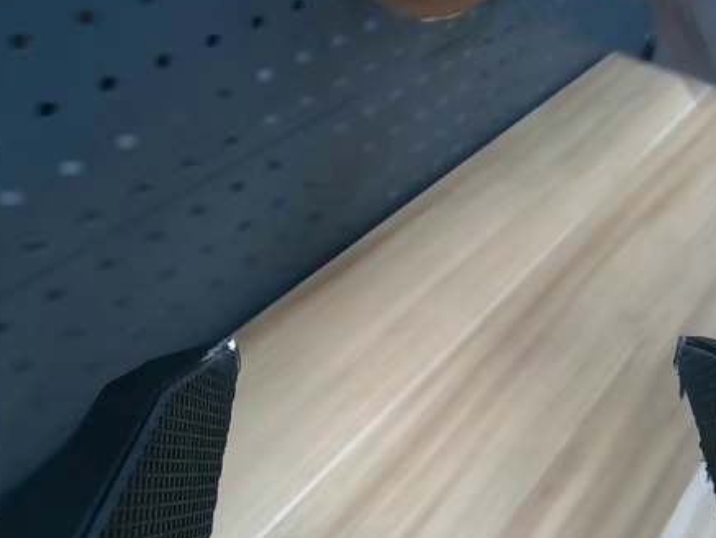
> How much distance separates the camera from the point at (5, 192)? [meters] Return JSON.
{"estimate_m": 0.224}
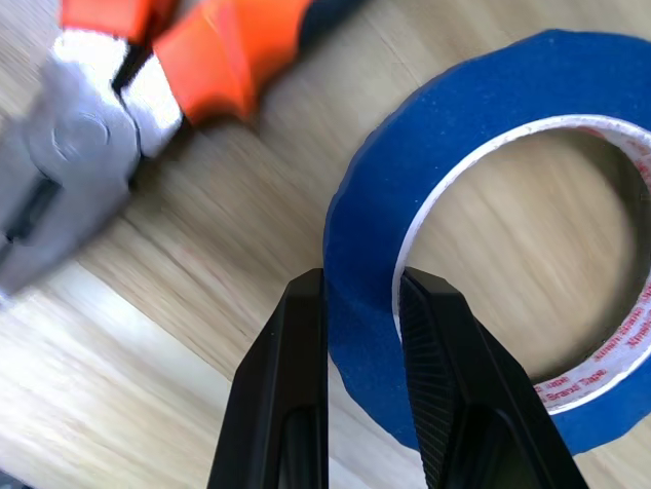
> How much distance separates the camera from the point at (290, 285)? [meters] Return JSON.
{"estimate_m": 0.083}
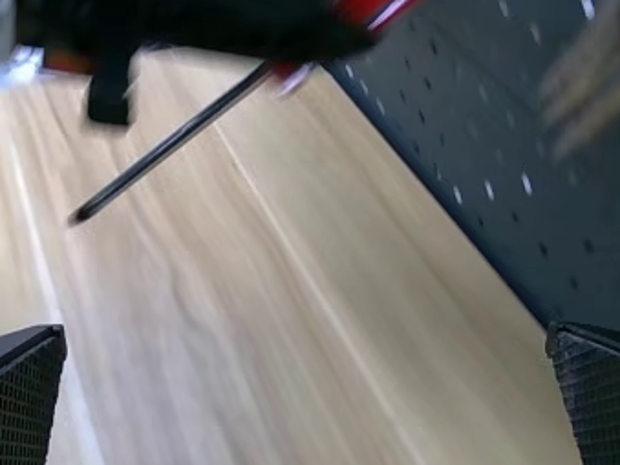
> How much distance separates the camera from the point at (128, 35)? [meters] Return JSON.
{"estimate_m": 0.191}
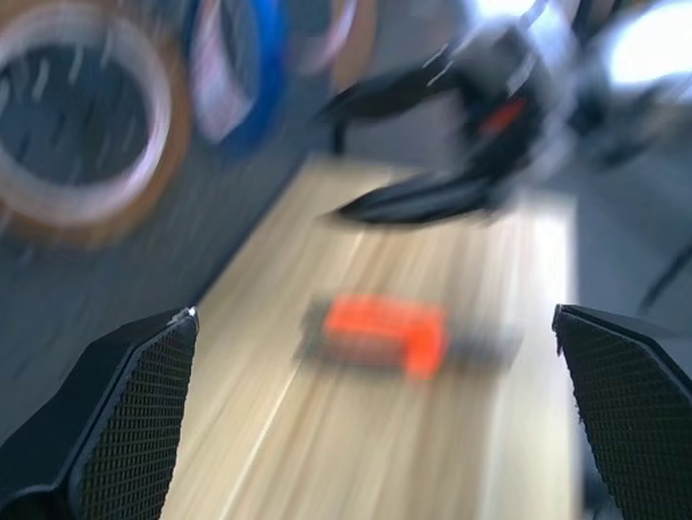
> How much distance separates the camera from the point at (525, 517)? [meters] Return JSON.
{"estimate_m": 0.297}
